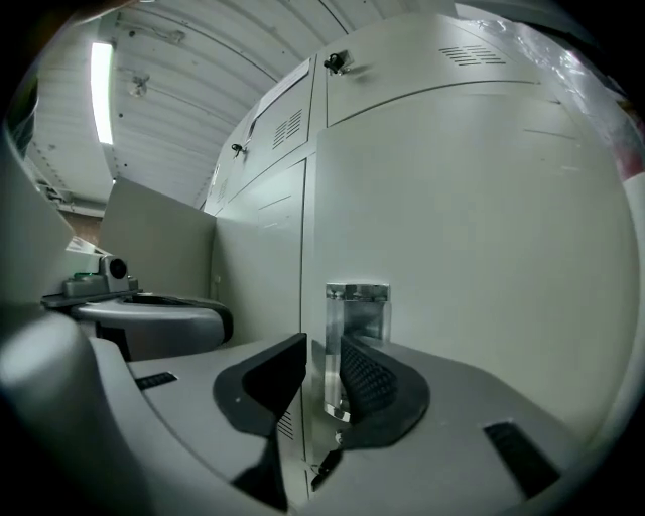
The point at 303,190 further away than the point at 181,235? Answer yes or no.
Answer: no
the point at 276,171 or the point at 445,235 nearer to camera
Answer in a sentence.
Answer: Of the point at 276,171 and the point at 445,235, nearest the camera position is the point at 445,235.
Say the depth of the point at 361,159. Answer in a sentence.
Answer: In camera coordinates, the point at 361,159 has a depth of 4.2in.
